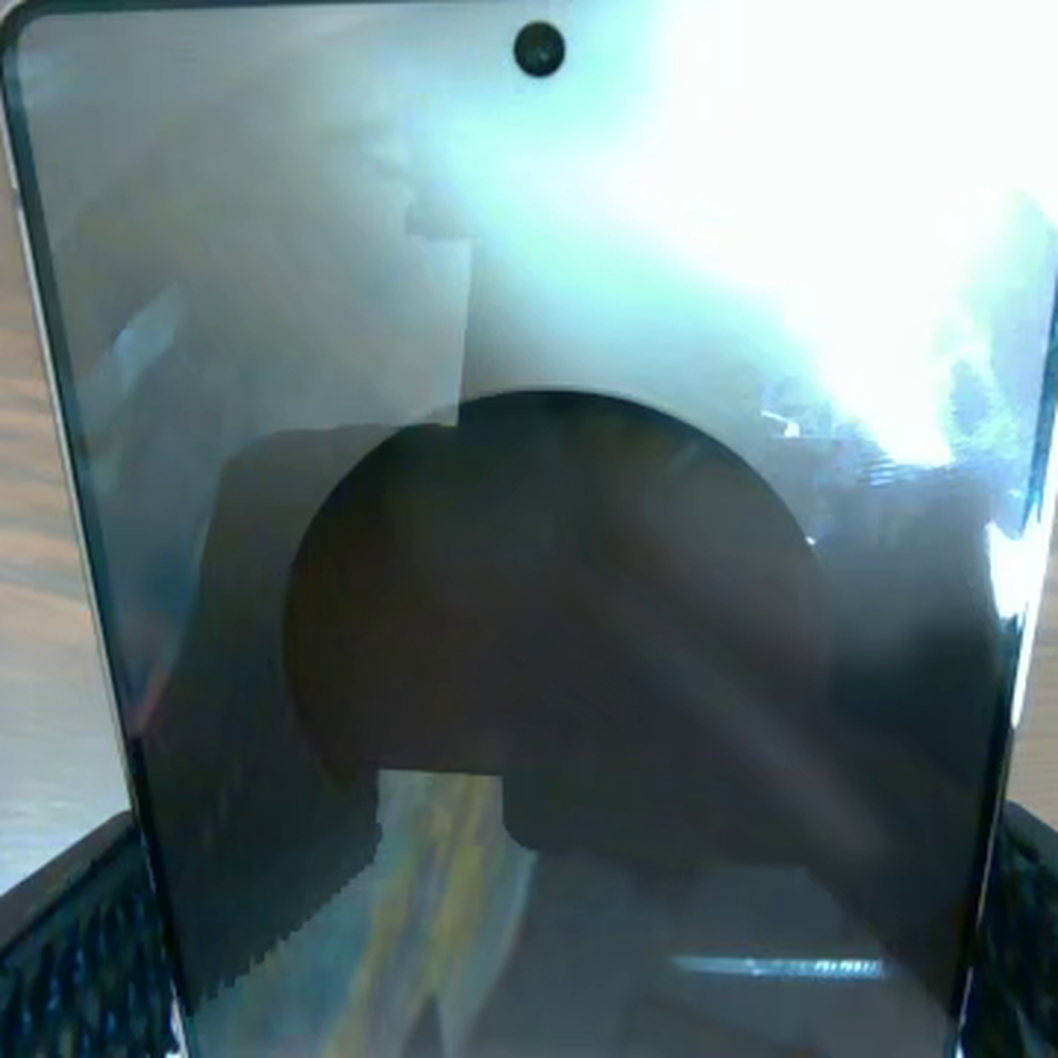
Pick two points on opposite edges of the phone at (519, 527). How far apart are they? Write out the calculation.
Actual span ≈ 7.7 cm
Edges: (80, 527), (1047, 527)
Apparent span = 1047 − 80 = 967 px
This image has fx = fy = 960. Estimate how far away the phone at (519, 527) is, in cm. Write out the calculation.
Distance from the camera = focal length × actual span ÷ apparent span = 960 × 7.7 ÷ 967 = 7.6 cm
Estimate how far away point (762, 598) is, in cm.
7.7
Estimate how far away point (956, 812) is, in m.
0.082
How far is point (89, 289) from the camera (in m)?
0.071
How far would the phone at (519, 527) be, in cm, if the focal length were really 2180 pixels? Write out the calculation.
Distance from the camera = focal length × actual span ÷ apparent span = 2180 × 7.7 ÷ 967 = 17.4 cm
